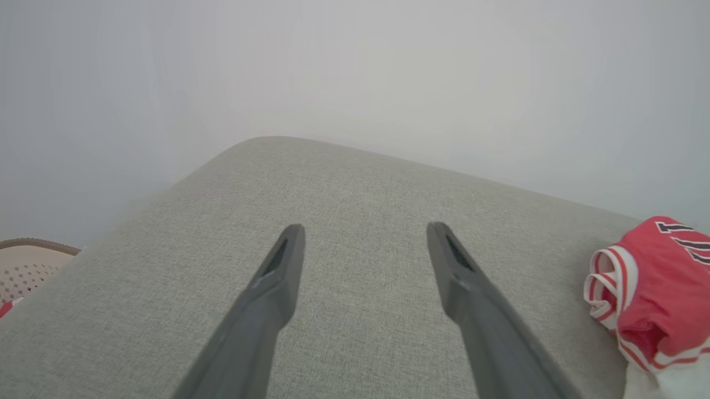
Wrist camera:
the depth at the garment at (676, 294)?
21 centimetres
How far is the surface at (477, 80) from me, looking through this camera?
55 centimetres
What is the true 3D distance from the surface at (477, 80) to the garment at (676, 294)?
44 centimetres
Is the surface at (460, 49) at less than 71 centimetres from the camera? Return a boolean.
true
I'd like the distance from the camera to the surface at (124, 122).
70 centimetres
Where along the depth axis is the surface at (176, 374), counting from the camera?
20 centimetres
